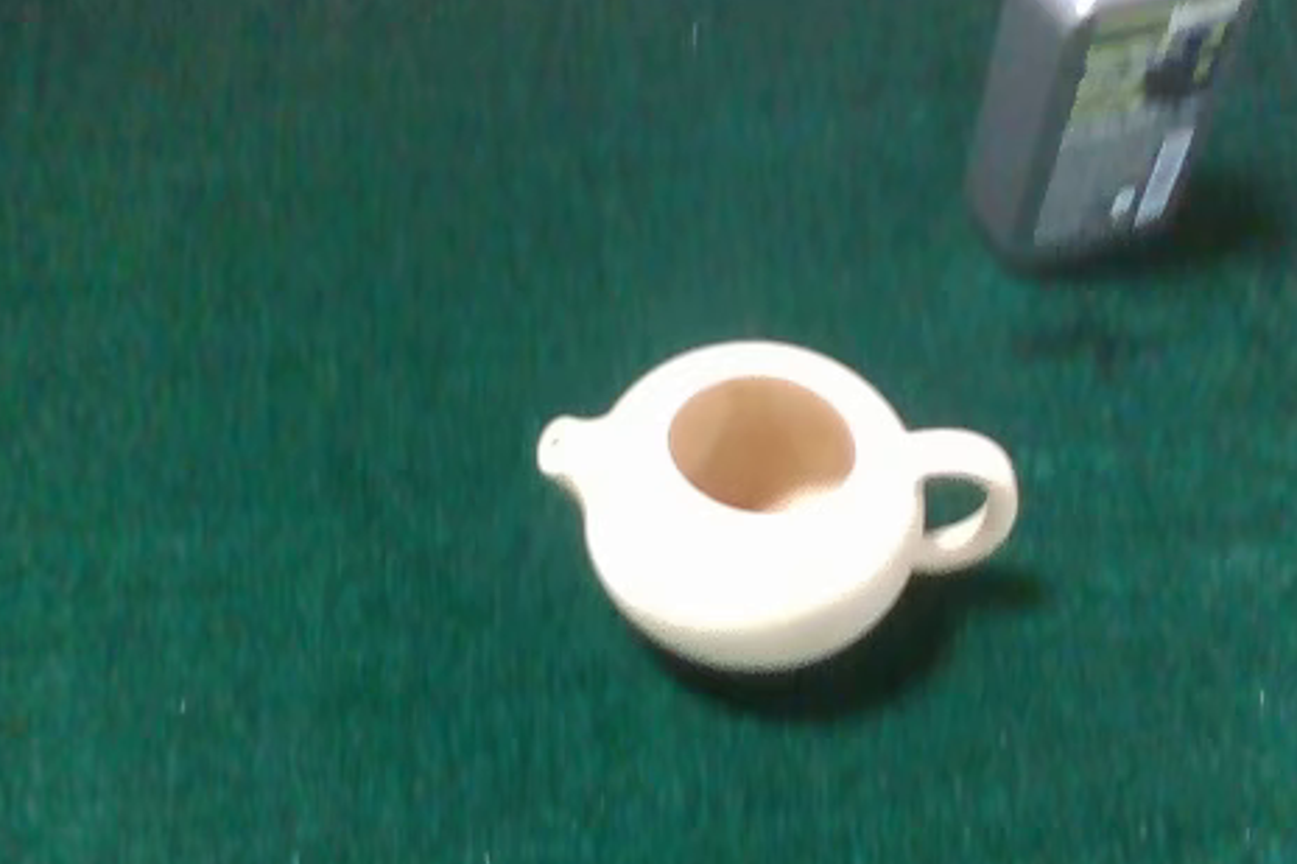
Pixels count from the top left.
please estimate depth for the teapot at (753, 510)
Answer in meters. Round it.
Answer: 0.44
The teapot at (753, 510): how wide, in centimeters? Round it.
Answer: 8
